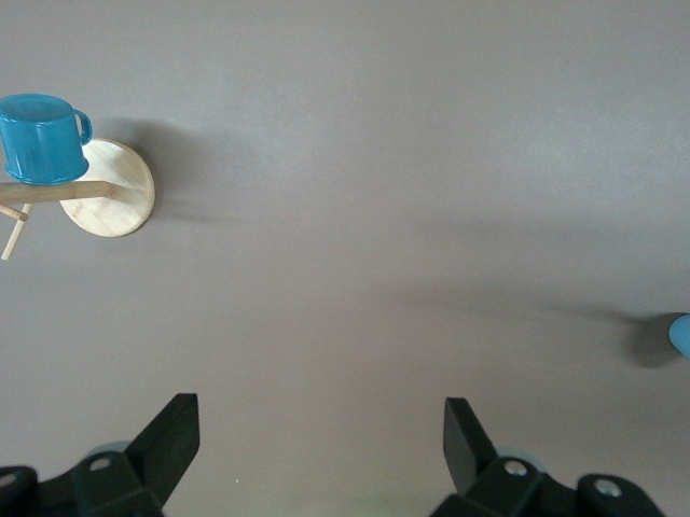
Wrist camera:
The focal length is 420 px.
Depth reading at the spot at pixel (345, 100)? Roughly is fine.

54 centimeters.

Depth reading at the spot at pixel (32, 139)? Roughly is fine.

41 centimeters.

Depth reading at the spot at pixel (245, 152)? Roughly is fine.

56 centimeters.

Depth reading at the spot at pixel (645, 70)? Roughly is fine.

52 centimeters.

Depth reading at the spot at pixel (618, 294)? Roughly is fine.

58 centimeters.

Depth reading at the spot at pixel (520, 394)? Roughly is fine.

62 centimeters.

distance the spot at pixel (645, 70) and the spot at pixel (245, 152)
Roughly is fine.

52 centimeters.

